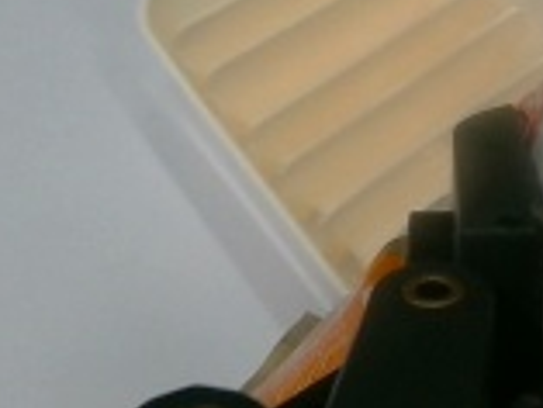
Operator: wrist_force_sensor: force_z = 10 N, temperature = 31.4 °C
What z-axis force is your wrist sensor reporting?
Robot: My wrist sensor reports a z-axis force of 10 N.
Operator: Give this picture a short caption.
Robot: Ridged cream tray beside a black gripper
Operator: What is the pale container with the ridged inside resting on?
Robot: A plain light grey surface
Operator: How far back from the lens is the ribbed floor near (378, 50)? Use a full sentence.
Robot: The camera sees the ribbed floor near (378, 50) at a depth of 31.4 cm.
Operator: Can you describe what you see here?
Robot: A cream-coloured container with a ridged bottom sits on a light grey surface, with black gripper parts and something orange in front of it at the lower right.
